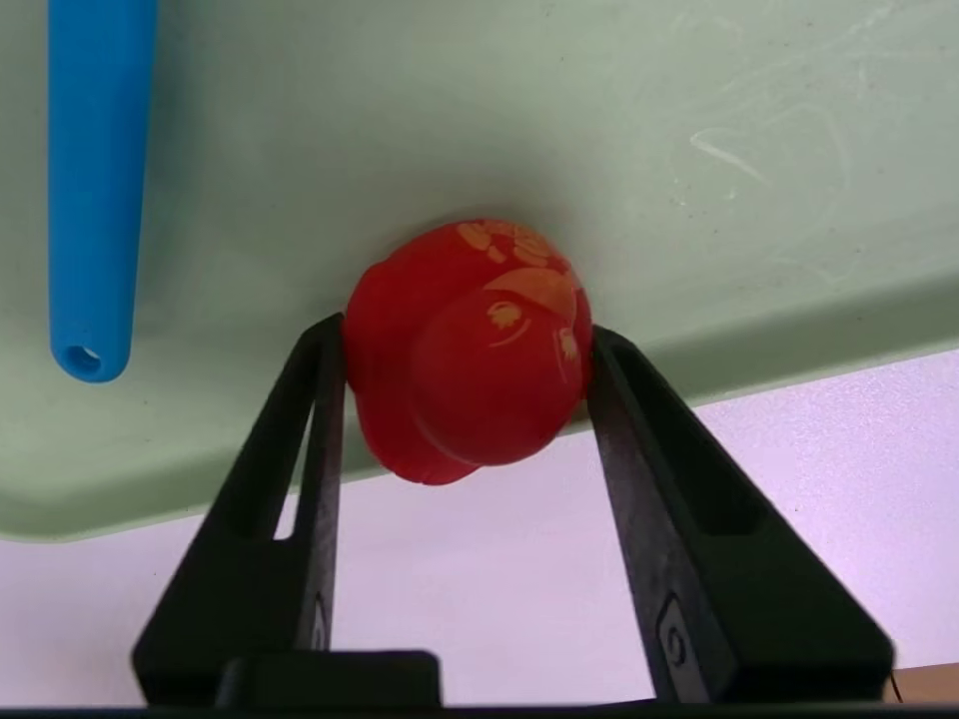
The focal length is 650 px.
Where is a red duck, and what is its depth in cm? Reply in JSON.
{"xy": [472, 351], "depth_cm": 11.5}
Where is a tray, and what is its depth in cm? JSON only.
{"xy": [671, 150], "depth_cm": 11.0}
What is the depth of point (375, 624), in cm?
19.7
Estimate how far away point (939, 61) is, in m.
0.100
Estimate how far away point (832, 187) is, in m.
0.112
